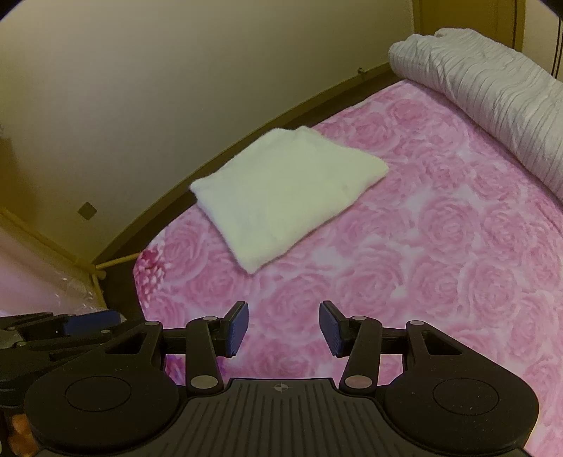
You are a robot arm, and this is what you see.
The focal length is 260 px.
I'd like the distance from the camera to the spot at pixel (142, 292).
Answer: 41.6 centimeters
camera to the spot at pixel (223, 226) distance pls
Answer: 41.5 centimeters
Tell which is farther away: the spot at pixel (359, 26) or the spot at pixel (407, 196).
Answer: the spot at pixel (359, 26)
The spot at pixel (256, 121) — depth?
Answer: 125.2 centimeters
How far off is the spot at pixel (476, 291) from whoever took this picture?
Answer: 33.5 centimeters
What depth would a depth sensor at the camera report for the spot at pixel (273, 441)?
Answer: 3.9 centimeters
